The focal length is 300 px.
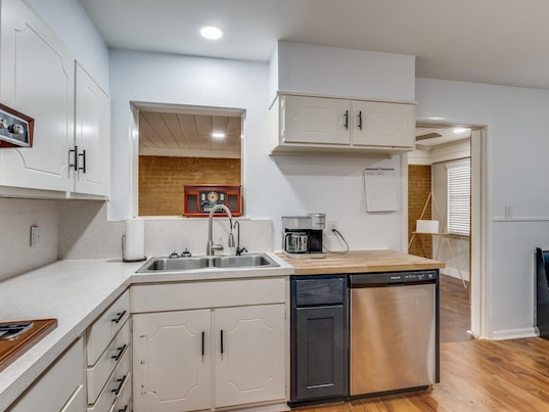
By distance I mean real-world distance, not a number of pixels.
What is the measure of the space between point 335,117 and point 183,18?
3.85 feet

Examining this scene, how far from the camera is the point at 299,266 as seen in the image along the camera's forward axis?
1.84m

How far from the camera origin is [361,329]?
1.85 meters

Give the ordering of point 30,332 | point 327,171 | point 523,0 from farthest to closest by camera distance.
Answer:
point 327,171
point 523,0
point 30,332

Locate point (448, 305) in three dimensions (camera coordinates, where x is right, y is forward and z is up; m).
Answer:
(2.16, 3.81, -1.24)

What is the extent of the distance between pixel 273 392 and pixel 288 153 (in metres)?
1.65

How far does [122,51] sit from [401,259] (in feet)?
8.26

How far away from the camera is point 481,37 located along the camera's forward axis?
2112 mm

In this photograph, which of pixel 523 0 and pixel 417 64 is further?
pixel 417 64

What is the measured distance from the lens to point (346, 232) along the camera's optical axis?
249cm

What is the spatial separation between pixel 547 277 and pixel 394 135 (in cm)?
212

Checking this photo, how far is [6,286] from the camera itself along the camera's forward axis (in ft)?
4.35

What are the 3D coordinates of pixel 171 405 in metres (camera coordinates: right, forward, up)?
(-0.57, 1.63, -1.10)

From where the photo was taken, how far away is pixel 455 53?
2324 mm

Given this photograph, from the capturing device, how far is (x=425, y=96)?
2.78m

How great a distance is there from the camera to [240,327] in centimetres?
172

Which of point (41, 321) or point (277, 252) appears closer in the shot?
point (41, 321)

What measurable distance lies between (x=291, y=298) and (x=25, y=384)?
4.28 ft

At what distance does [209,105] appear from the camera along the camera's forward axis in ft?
7.59

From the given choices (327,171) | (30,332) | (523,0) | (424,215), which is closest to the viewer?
(30,332)

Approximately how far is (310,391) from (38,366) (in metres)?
1.52

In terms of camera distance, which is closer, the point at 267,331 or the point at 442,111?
the point at 267,331

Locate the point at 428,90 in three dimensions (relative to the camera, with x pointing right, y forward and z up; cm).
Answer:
(141, 278, 106)
